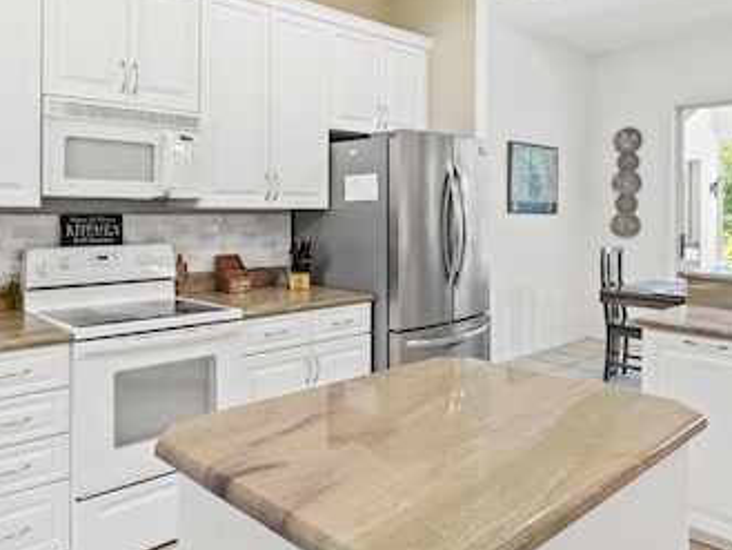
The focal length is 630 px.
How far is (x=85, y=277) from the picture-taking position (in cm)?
268

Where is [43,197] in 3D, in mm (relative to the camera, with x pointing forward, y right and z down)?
(2355, -1307, -310)

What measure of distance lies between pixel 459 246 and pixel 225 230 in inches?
50.7

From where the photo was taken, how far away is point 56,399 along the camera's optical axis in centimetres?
214

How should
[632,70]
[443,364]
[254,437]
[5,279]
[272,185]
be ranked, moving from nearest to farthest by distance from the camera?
[254,437]
[443,364]
[5,279]
[272,185]
[632,70]

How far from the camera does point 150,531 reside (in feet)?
8.03

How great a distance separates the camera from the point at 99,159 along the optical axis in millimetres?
2495

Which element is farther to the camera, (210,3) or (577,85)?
(577,85)

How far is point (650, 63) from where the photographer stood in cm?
643

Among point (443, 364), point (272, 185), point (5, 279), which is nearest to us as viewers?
point (443, 364)

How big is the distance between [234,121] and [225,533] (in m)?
2.30

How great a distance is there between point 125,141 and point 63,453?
4.19 ft

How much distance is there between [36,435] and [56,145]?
1.11 meters

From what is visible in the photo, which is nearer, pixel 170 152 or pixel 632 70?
pixel 170 152

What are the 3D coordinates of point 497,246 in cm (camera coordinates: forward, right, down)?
(566, 106, -27)

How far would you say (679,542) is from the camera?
1.54 metres

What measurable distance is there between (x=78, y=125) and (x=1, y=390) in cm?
108

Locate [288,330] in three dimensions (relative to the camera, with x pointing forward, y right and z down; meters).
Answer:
(2.99, -0.38, 0.26)

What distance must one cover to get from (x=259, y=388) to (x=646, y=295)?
3104 mm

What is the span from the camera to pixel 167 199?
284 cm

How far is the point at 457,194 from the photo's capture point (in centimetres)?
359

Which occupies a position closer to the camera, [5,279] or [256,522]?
[256,522]

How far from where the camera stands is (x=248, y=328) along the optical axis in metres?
2.81
